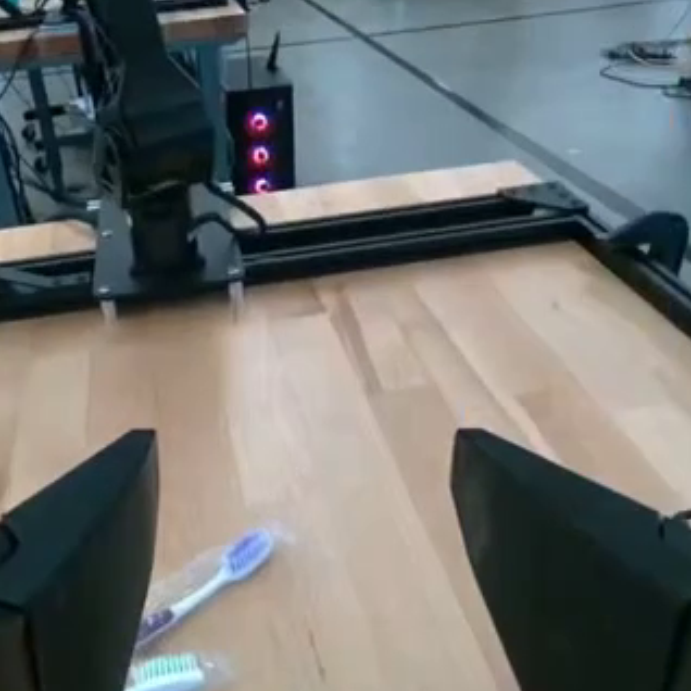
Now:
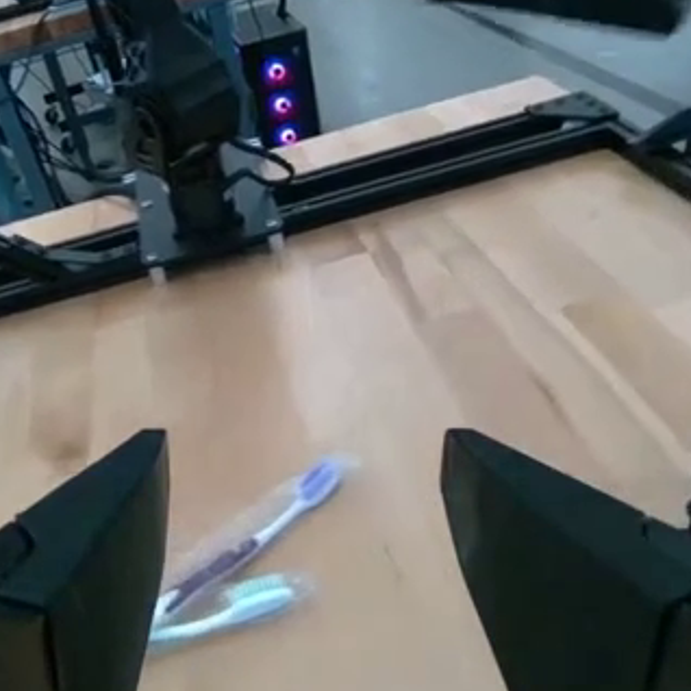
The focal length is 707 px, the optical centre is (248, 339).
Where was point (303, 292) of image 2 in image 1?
[257, 346]
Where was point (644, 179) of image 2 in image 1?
[607, 276]
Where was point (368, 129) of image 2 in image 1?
[343, 189]
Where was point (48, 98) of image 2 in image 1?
[28, 115]
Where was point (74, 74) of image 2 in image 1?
[58, 96]
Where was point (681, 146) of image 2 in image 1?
[645, 248]
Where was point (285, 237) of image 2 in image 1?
[245, 287]
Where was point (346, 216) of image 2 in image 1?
[310, 273]
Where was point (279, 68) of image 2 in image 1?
[261, 119]
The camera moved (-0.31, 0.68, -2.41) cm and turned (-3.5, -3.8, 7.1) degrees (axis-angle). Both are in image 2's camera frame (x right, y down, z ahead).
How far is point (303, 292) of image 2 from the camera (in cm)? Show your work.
Match in image 1: (257, 346)
Lens distortion: small
With the camera's turn undone = (257, 346) rotated by (3.5, 3.8, -7.1) degrees = (302, 299)
Parallax in y = 299 − 292 = 7 px, too small to triangulate
Depth ≈ 55.8 cm
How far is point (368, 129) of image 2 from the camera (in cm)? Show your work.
Match in image 1: (343, 189)
Lens distortion: small
With the camera's turn undone = (343, 189) rotated by (3.5, 3.8, -7.1) degrees = (370, 128)
Parallax in x = 370 − 368 = 2 px, too small to triangulate
Depth ≈ 75.3 cm
